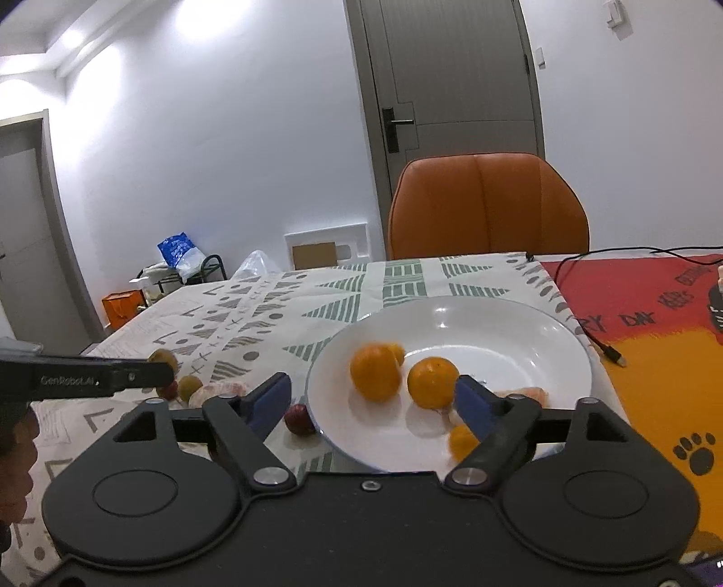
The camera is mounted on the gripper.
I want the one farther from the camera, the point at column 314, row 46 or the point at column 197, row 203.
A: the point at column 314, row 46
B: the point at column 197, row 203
B: the point at column 197, row 203
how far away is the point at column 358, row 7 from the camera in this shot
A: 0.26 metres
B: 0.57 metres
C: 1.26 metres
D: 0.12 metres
C: 1.26 metres
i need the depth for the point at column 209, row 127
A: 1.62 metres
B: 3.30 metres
A: 1.62 metres
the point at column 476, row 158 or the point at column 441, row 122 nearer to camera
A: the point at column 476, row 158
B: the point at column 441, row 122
A: the point at column 476, row 158
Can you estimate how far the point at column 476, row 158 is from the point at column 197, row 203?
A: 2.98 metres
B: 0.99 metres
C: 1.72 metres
C: 1.72 metres
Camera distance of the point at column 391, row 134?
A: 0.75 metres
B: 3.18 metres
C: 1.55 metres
C: 1.55 metres
